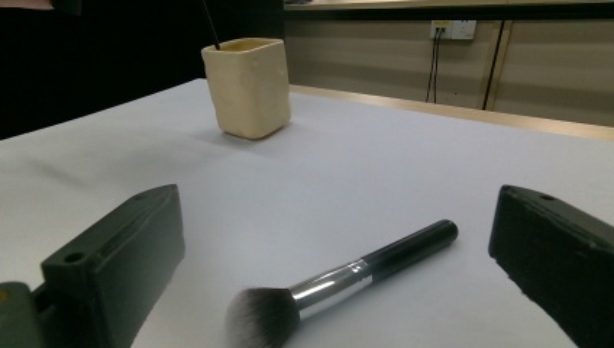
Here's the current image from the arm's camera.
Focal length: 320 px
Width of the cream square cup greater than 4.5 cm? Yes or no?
yes
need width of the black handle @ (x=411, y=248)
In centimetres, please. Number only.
1.6
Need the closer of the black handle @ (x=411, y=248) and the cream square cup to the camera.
black handle
